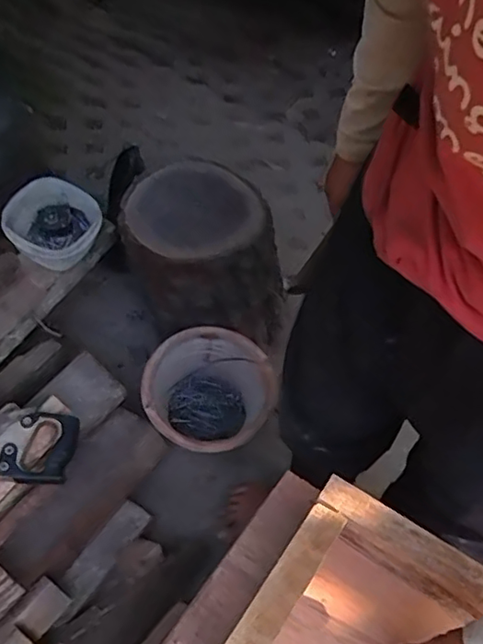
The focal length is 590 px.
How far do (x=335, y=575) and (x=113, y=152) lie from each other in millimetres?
1545

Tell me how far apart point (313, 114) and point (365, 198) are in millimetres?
1558

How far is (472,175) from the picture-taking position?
35.7 cm

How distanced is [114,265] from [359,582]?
3.228 feet

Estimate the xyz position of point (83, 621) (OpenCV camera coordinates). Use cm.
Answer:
(-26.9, 50.9, 93.4)

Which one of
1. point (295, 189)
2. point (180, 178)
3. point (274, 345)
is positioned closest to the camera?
point (180, 178)

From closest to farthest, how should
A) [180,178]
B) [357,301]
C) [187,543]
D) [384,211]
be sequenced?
[384,211]
[357,301]
[187,543]
[180,178]

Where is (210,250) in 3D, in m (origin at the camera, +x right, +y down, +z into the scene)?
(-0.058, -0.126, 1.076)

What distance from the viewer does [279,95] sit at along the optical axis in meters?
2.027

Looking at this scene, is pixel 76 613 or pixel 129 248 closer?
pixel 76 613

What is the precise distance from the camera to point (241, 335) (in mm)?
1234

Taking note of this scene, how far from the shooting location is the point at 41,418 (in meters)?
0.909

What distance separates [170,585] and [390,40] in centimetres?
88.9

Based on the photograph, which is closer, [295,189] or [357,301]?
[357,301]

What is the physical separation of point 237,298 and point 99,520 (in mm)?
496

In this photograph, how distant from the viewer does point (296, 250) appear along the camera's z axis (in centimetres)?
189.8

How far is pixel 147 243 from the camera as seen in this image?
1.058 meters

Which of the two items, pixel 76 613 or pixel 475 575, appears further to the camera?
pixel 76 613

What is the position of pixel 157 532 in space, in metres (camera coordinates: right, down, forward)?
(-0.160, 0.403, 1.074)

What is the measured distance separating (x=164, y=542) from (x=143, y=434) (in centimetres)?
20.7

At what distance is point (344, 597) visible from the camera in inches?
22.84

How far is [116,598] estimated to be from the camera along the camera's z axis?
0.978 m

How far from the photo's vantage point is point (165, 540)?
106.5cm
